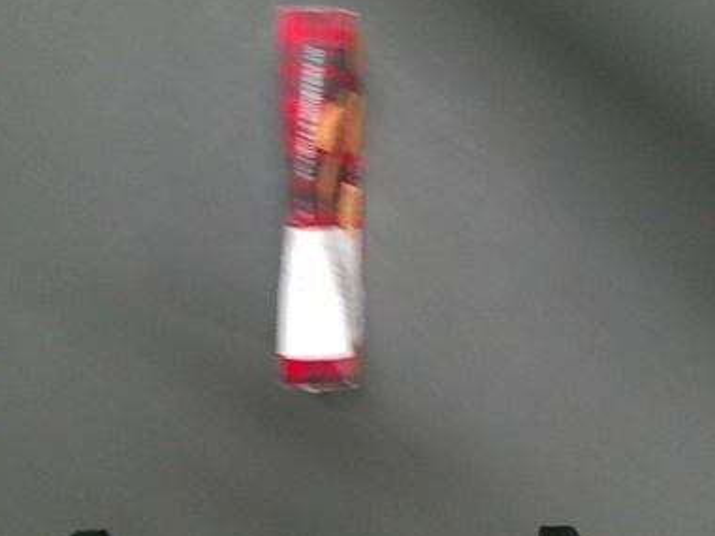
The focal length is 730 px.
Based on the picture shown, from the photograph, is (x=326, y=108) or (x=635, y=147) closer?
(x=326, y=108)

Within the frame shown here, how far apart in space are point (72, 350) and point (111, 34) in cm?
22.2

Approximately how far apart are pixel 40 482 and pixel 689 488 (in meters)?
0.48

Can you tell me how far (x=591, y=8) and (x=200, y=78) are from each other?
0.27 m

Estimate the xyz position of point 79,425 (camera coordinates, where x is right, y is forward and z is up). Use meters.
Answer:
(-0.201, 0.527, -0.115)

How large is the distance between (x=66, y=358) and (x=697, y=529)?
1.576 feet

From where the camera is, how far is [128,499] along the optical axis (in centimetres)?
53.0

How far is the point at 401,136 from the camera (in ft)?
1.68

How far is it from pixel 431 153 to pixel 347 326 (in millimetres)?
155

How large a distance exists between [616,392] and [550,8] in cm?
27.5

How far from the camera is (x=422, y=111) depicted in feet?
1.68

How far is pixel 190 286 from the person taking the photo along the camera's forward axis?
0.52 meters

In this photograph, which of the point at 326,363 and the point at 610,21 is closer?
the point at 326,363

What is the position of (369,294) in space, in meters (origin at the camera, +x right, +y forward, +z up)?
(0.009, 0.520, -0.019)

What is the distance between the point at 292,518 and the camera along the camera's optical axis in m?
0.53

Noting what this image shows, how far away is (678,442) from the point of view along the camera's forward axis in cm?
52.6

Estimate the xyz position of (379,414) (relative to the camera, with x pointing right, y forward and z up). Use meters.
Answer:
(0.016, 0.525, -0.107)

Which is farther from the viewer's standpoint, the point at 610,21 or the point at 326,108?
the point at 610,21

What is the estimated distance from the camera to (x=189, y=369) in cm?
52.4

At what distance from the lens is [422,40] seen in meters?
0.51

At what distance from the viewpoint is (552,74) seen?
508 mm
